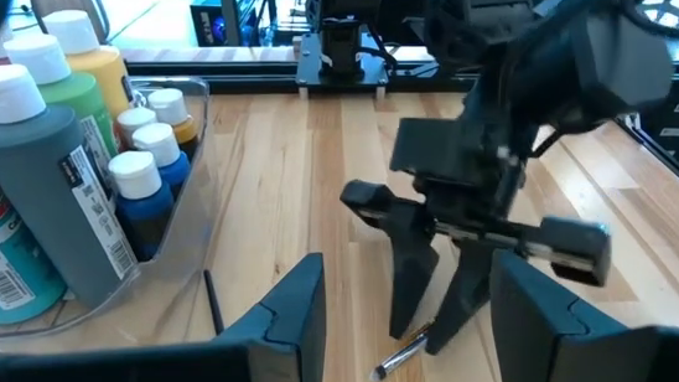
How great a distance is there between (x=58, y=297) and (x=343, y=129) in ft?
1.059

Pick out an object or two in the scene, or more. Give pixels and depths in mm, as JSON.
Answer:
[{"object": "dark green paint bottle", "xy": [37, 191], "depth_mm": 232}]

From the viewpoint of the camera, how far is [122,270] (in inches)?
11.22

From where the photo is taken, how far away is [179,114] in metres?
0.329

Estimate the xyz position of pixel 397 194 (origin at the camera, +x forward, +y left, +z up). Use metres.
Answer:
(0.395, -0.057, -0.003)

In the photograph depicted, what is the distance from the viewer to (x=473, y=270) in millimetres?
240

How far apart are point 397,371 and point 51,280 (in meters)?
0.246

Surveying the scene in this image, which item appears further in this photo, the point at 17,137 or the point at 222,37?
the point at 222,37

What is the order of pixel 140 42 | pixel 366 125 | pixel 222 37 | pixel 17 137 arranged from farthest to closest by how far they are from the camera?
pixel 140 42, pixel 222 37, pixel 366 125, pixel 17 137

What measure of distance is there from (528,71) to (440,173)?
0.275ft

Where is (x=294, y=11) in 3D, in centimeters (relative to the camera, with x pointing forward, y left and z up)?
(300.8, 32.6, 131.3)

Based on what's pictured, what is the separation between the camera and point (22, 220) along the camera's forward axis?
25.8 cm

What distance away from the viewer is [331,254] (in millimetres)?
333

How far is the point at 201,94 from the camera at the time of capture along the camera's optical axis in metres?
0.361

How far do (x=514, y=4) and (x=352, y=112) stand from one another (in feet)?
0.902

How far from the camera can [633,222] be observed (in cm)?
35.5

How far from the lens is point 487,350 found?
26.1 centimetres

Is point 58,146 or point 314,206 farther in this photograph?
point 314,206
